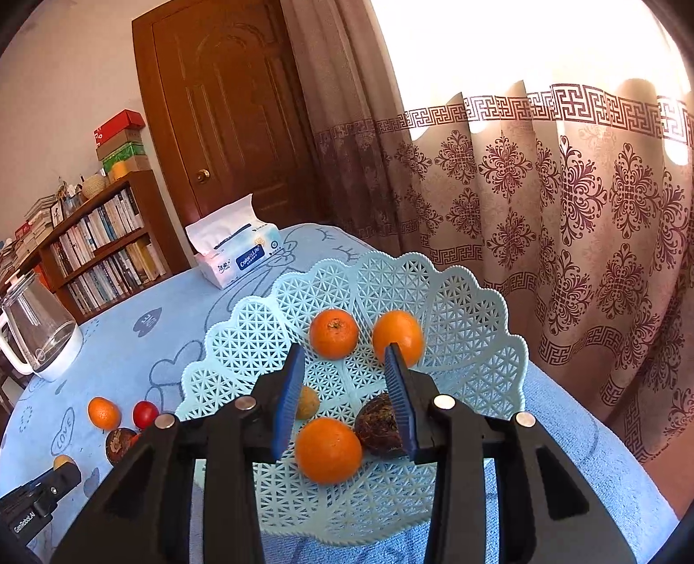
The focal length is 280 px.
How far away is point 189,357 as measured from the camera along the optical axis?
25.5 cm

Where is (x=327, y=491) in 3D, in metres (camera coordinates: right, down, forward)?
(-0.010, 0.115, 0.119)

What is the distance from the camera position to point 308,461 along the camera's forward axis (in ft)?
0.39

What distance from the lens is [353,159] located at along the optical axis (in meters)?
0.93

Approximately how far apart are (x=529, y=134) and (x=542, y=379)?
48.8cm

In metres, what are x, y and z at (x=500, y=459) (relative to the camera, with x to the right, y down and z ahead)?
(0.047, 0.054, 0.060)

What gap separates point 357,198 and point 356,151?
182mm

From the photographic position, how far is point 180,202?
117.1 cm

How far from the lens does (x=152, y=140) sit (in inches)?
38.88

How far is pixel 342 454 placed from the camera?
4.69 inches

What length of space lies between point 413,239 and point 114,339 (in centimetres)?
99.6

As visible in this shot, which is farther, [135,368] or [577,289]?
[577,289]

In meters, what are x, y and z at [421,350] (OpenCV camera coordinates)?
(0.052, 0.048, 0.181)

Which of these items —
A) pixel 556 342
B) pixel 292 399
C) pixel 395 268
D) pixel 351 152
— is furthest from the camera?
pixel 351 152

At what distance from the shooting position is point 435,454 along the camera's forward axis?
63 millimetres

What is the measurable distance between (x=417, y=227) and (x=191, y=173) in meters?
1.10

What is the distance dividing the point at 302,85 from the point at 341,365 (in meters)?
1.13

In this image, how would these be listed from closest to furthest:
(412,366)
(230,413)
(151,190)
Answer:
1. (230,413)
2. (412,366)
3. (151,190)

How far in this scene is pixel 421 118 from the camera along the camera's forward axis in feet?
1.93

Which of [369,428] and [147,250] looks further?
[147,250]

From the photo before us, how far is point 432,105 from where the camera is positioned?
1.857 ft

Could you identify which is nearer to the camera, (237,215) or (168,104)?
(237,215)

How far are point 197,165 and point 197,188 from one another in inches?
4.70
